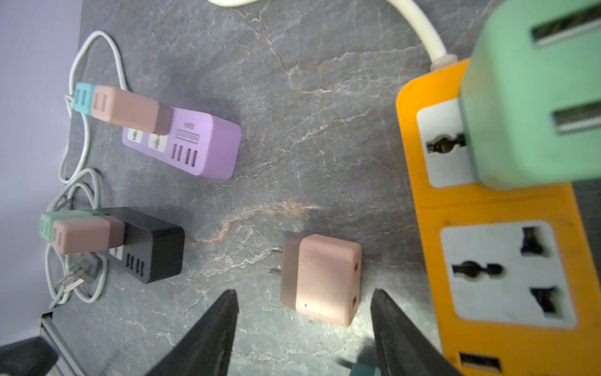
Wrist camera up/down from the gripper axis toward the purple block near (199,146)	up
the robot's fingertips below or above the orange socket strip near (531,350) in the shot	above
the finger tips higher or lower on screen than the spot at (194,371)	higher
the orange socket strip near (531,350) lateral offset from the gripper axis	right 8 cm
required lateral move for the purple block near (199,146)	left
